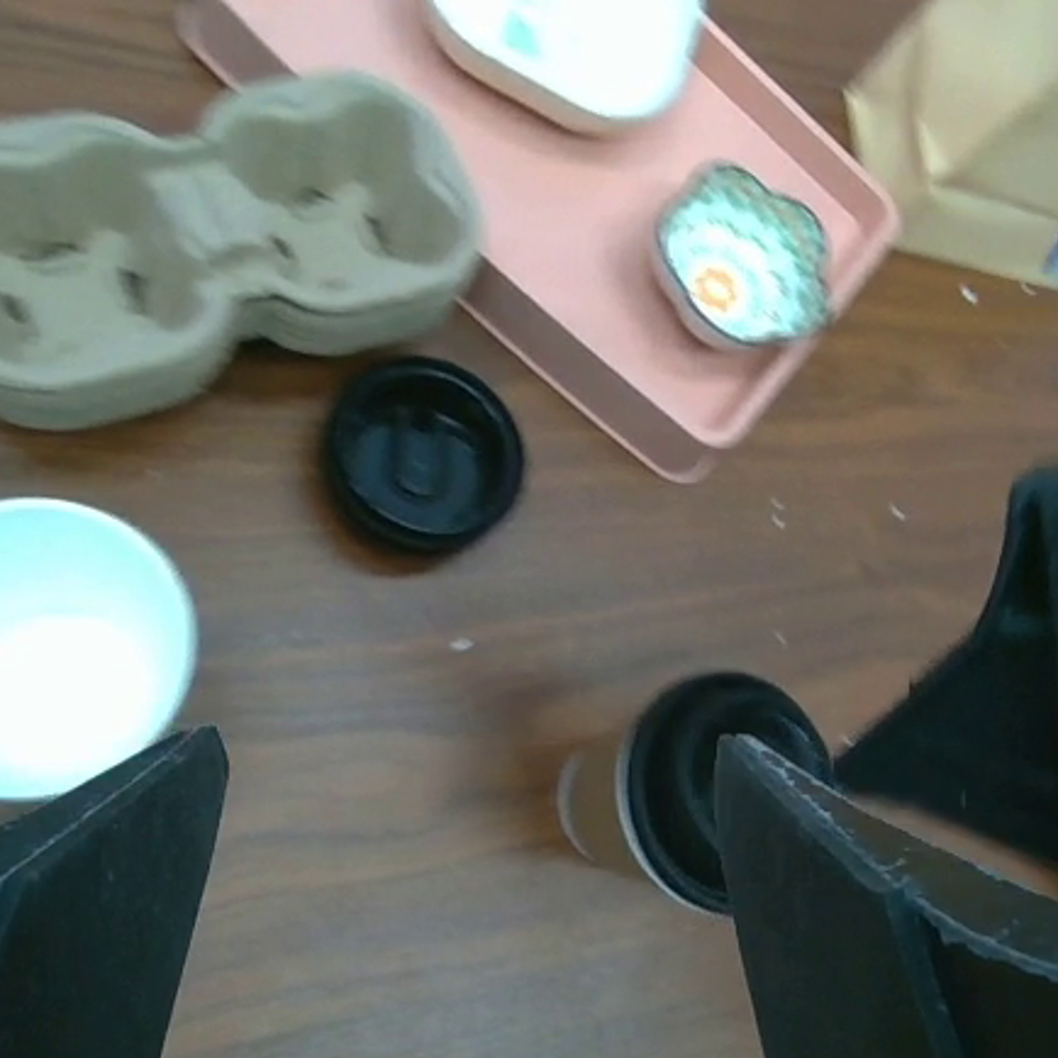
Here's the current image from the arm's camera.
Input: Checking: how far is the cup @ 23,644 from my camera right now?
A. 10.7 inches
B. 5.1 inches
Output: A
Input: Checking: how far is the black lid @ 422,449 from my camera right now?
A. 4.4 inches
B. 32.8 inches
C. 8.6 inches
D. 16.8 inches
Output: D
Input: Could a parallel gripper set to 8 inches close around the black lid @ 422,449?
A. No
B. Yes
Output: B
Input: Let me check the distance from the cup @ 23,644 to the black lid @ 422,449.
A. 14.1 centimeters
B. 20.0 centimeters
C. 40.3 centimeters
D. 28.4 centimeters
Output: B
